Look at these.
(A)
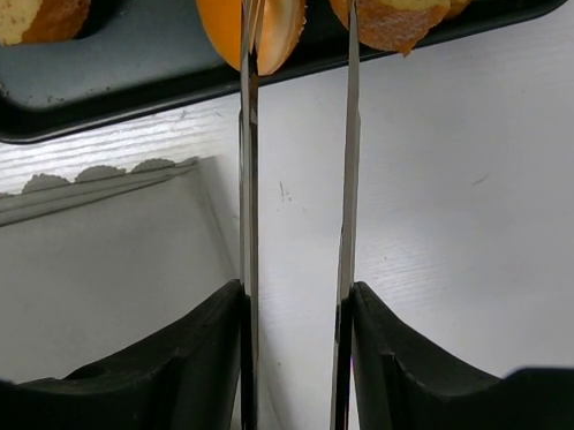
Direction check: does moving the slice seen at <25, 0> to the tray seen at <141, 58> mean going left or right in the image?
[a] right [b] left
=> [a]
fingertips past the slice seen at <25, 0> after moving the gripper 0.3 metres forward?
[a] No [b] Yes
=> [b]
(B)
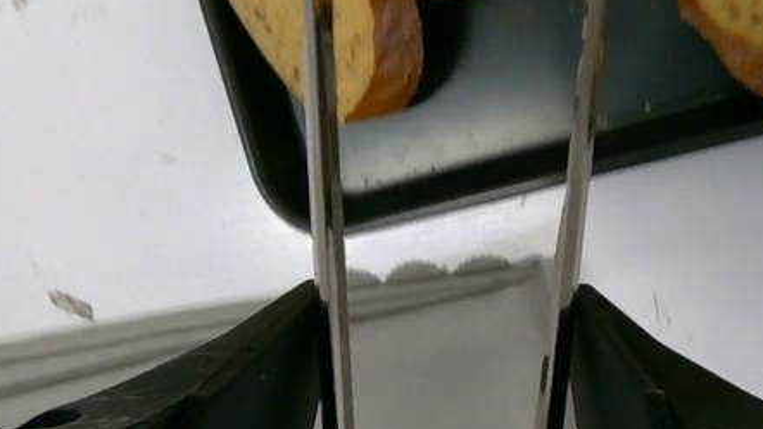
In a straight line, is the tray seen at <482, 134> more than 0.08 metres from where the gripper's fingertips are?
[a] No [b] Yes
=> [b]
